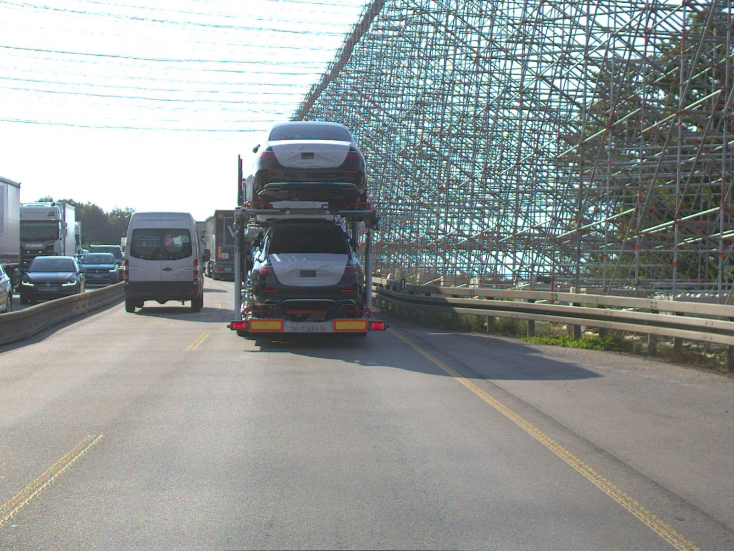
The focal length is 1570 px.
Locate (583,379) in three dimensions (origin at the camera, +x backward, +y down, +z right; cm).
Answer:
(-1953, 128, 268)

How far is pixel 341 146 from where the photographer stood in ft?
82.6

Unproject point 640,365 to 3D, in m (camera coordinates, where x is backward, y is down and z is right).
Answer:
(-22.20, 1.26, 3.85)

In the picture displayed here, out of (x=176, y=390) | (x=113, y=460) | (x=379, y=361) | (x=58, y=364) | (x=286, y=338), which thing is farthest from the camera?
(x=286, y=338)

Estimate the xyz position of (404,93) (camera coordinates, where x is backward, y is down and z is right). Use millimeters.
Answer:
(-77803, -8942, 1860)

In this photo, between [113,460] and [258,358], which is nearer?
[113,460]

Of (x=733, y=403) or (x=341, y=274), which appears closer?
(x=733, y=403)

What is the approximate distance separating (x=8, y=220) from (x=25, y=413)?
3488 centimetres

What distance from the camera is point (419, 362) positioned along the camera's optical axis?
22.7 metres

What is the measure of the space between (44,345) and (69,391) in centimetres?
943

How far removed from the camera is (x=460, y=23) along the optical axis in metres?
59.6

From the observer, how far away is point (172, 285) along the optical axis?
39.6 m

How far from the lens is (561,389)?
711 inches

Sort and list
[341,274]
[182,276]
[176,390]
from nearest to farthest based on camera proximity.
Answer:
[176,390] < [341,274] < [182,276]

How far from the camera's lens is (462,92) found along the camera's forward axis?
65.0 m

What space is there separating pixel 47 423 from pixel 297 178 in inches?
455

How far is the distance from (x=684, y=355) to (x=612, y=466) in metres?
11.9

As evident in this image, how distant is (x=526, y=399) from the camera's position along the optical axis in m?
16.8

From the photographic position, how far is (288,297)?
25.0 metres

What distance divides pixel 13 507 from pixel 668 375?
491 inches

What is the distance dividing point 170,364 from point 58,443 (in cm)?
906

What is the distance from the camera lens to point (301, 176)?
25096 millimetres

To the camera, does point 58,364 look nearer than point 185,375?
No
